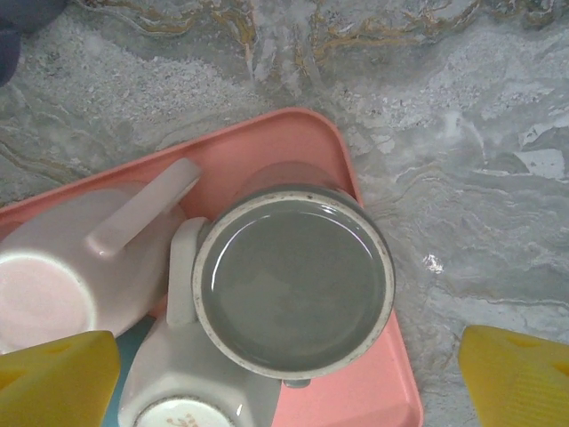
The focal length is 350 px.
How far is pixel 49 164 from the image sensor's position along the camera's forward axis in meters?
0.23

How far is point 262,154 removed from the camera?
22.8cm

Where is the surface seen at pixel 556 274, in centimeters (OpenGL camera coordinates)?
(19.6, -4.4, -24.9)

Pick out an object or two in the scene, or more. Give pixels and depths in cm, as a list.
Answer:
- white mug (179,391): 14.0 cm
- grey mug (293,285): 12.9 cm

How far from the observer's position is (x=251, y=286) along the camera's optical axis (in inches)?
5.09

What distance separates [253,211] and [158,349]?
0.280ft

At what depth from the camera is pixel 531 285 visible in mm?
250

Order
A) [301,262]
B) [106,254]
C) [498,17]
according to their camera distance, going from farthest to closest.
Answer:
1. [498,17]
2. [106,254]
3. [301,262]

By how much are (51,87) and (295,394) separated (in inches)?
10.84

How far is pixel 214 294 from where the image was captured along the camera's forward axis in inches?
5.05

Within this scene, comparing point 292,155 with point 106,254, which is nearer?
point 106,254

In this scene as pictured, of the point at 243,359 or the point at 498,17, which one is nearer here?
the point at 243,359

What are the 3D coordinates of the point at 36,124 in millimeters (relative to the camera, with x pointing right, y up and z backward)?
(-166, 60, -228)

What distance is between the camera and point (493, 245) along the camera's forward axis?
0.24m

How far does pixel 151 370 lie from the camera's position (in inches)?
5.79

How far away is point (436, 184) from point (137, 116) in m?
0.21

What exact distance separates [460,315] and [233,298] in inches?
7.84

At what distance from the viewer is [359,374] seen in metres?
0.26
